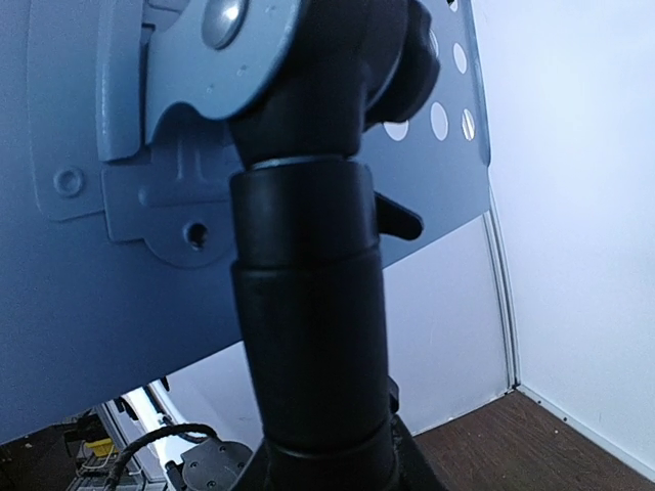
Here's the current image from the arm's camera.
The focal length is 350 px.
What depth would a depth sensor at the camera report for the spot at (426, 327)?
0.762 meters

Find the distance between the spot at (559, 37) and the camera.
0.410 meters

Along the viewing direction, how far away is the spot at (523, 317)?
0.732 meters

